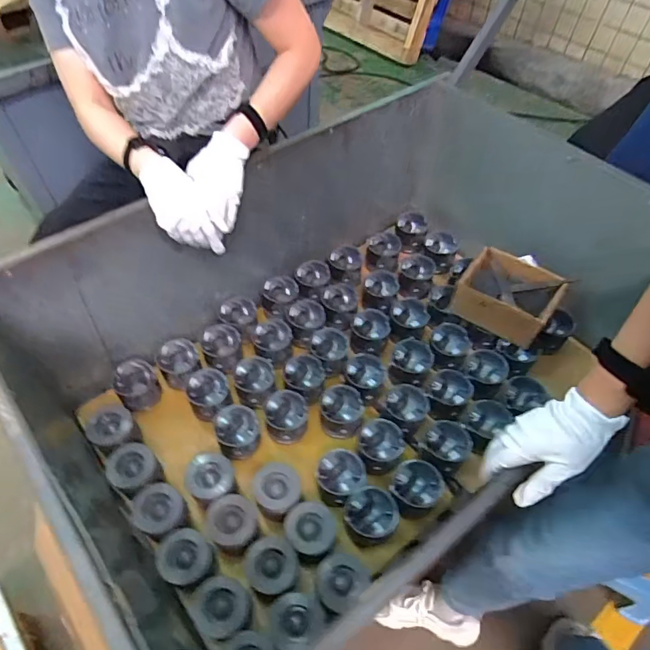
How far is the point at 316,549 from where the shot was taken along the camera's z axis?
0.73 metres

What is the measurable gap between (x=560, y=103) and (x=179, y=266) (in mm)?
2187

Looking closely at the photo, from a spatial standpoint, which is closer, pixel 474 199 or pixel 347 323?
pixel 347 323

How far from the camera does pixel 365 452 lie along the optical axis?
0.87 m

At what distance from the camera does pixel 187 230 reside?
81.7cm

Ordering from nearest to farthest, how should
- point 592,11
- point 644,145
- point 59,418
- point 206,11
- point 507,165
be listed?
point 206,11, point 59,418, point 644,145, point 507,165, point 592,11

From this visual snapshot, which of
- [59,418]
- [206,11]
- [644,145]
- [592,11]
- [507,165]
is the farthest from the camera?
[592,11]

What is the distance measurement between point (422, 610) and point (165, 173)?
0.98m

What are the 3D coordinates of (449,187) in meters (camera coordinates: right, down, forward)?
(0.333, -0.363, 1.275)

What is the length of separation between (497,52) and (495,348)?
2062 millimetres

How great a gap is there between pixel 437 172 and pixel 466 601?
1020 mm

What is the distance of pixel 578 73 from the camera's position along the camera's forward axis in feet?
7.85

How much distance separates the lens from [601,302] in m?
1.10

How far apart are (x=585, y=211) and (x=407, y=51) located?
1.74 m

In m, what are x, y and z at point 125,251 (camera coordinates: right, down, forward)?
(-0.369, -0.133, 0.838)

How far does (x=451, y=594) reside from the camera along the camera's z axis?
0.82m

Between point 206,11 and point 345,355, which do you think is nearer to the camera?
point 206,11

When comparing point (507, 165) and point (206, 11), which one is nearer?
point (206, 11)

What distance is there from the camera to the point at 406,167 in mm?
1237

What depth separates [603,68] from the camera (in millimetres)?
2365

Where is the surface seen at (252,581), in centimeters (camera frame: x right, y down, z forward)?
(-12.0, 42.7, 70.5)

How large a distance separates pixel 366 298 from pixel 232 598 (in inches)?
27.44

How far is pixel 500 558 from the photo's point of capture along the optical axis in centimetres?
62.3
